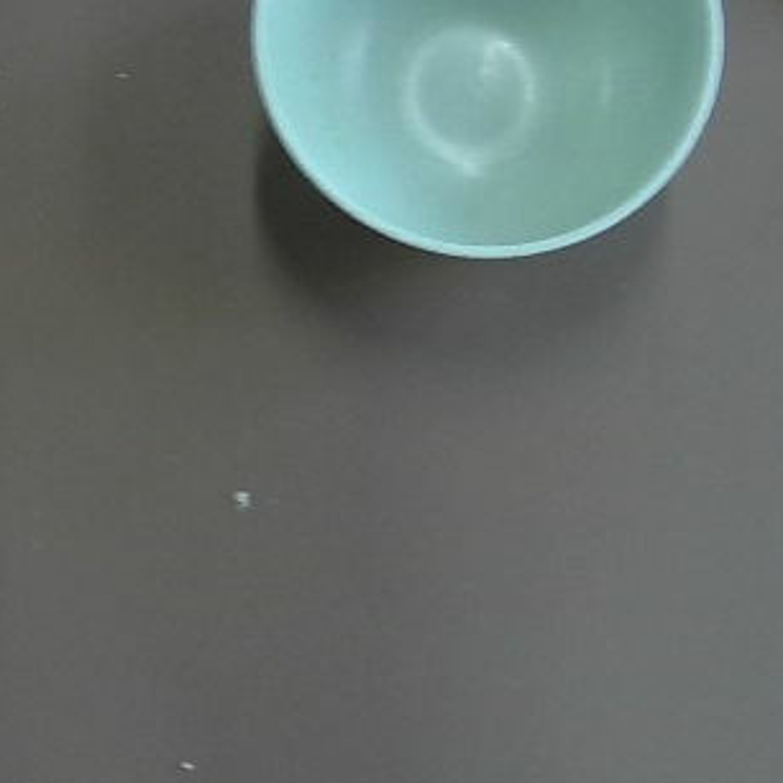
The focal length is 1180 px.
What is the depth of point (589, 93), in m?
0.378
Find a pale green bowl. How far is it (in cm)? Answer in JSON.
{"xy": [490, 24], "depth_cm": 38.8}
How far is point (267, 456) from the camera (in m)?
0.381
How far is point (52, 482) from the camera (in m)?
0.383
